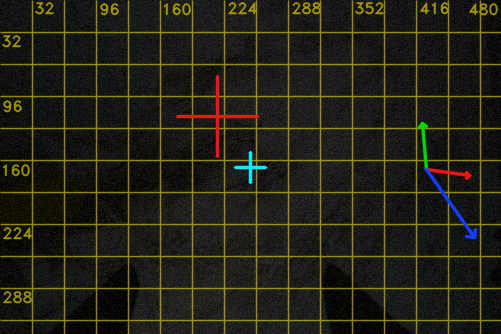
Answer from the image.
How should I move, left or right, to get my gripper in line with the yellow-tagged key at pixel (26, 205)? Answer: Left.
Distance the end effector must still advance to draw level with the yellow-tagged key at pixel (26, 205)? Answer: Approx. 2.5 centimeters.
